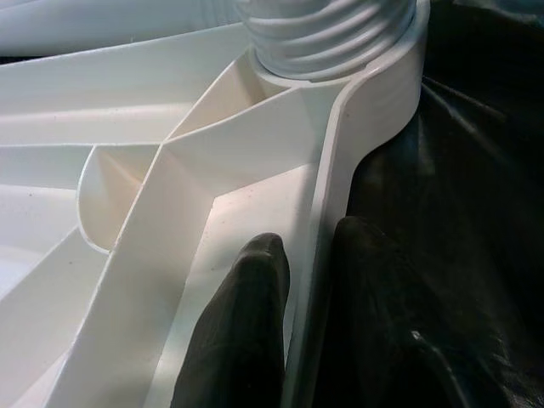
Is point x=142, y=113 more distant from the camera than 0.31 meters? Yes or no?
No.
